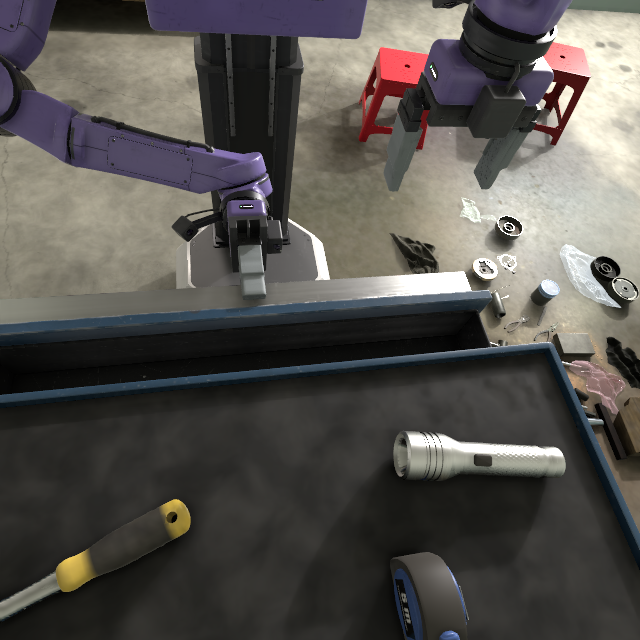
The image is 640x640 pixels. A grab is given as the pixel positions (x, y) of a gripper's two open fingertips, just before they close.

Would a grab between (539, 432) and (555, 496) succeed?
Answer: No

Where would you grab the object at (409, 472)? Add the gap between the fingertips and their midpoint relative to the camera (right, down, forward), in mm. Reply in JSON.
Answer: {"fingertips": [[471, 435], [480, 489]], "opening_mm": 52, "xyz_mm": [154, 140, 436]}

